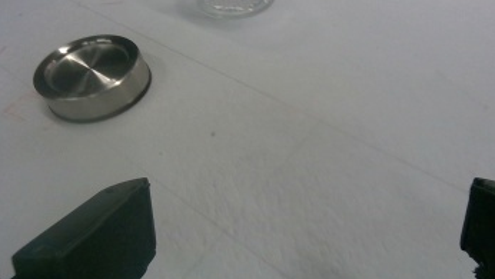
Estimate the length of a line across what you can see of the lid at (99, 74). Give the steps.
Actual size ≈ 6.7 cm
Edges: (45, 101), (140, 54)
Size in pixels = sqrt((140 - 45)^2 + (101 - 54)^2) = 106 px
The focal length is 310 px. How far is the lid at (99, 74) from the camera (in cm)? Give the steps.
Depth = focal length * actual size / size in pixels = 310 * 6.7 / 106 = 19.6 cm
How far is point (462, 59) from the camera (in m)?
0.23
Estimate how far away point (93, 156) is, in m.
0.19
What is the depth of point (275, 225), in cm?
16.2
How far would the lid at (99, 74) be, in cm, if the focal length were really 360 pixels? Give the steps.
Depth = focal length * actual size / size in pixels = 360 * 6.7 / 106 = 22.8 cm
